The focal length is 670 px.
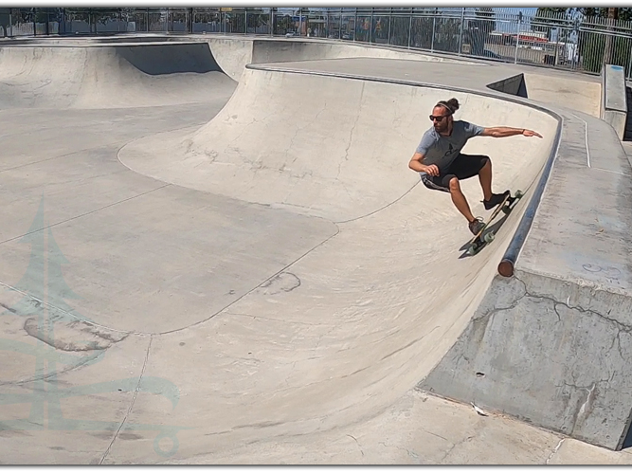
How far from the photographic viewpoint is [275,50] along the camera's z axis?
87.2 feet

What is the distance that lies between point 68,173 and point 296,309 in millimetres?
6519

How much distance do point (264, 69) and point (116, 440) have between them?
967 cm

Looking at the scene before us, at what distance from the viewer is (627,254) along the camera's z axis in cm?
340

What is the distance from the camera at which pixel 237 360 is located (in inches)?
216

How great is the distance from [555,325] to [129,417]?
2924 mm

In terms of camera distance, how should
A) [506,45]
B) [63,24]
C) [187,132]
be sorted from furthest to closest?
[63,24]
[506,45]
[187,132]

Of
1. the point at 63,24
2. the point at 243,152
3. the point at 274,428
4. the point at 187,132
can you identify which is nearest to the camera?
the point at 274,428

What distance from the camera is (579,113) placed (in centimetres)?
901

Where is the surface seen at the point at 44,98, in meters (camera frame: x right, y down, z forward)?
(-7.97, -4.07, 19.42)

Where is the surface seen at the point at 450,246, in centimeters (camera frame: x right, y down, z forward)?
(143, 10, 719)

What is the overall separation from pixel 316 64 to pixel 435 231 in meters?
7.41

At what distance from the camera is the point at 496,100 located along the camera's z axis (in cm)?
980

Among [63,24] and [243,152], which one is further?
[63,24]

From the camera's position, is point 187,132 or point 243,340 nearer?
point 243,340

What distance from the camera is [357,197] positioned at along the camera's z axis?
985 centimetres

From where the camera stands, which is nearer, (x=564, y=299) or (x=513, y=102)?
(x=564, y=299)

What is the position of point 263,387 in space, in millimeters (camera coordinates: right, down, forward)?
(-388, 1115, 4971)

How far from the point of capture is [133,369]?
539cm

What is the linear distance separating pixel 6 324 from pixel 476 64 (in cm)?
1445

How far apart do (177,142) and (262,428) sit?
1011 centimetres

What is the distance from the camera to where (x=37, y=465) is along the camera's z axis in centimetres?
354

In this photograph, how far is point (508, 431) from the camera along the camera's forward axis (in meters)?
3.12
